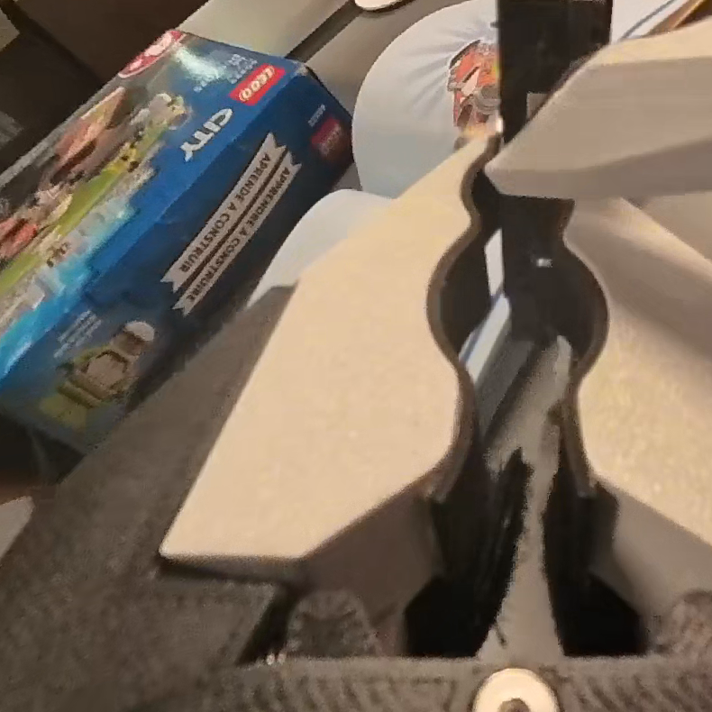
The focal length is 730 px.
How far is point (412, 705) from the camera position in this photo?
57 millimetres

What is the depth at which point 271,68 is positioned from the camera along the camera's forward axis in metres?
0.29

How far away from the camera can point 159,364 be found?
29.1cm

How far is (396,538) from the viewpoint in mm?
73

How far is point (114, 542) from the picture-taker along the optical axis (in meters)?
0.08
